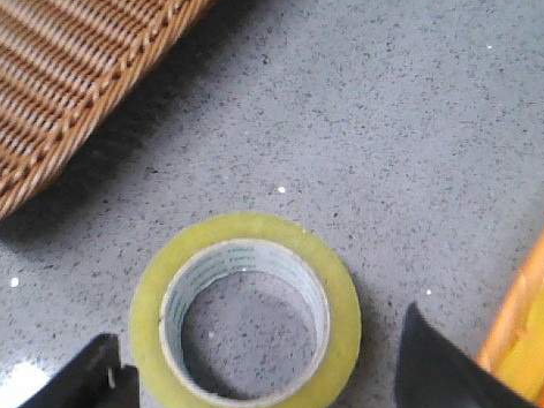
the surface at (190, 38) distance from viewpoint: 39cm
Euclidean the surface at (453, 242)–the surface at (319, 255): 10cm
nearer item, the surface at (453, 242) vs the surface at (319, 255): The surface at (319, 255)
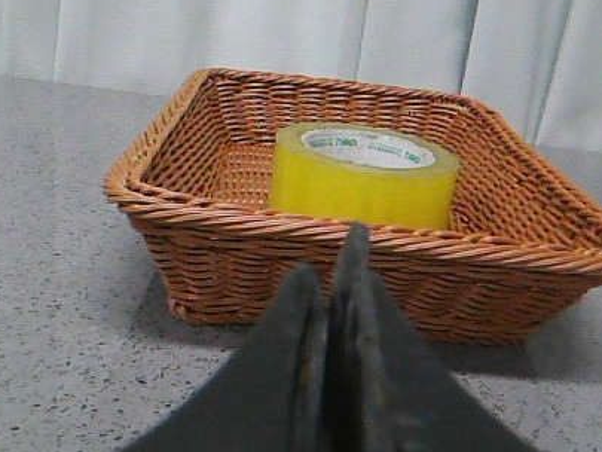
the surface at (440, 122) distance from viewpoint: 61cm
Euclidean the surface at (474, 54)–the surface at (92, 20): 40cm
nearer item, the surface at (474, 54) vs the surface at (45, 161): The surface at (45, 161)
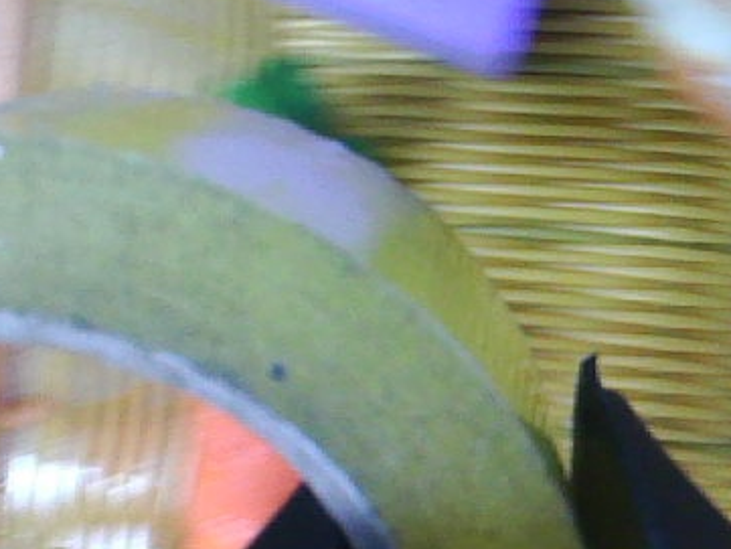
the surface at (205, 118) distance from viewpoint: 10cm
Euclidean the surface at (308, 254)–the surface at (606, 31): 19cm
nearer item, the surface at (606, 31) vs the surface at (308, 254): The surface at (308, 254)
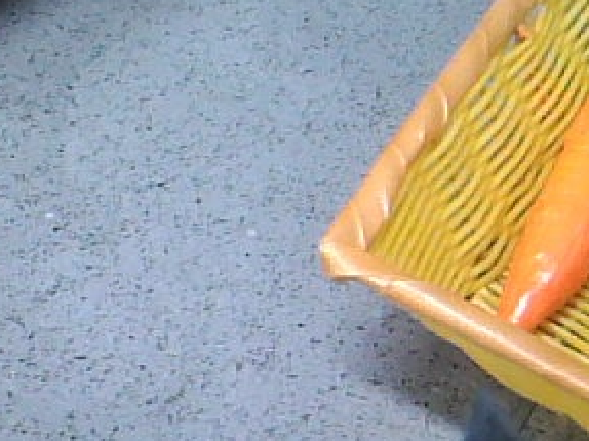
the surface at (368, 93) distance from viewpoint: 45cm
Euclidean the surface at (475, 255)–the surface at (267, 401): 9cm
nearer item, the surface at (475, 255) vs the surface at (335, 171): The surface at (475, 255)
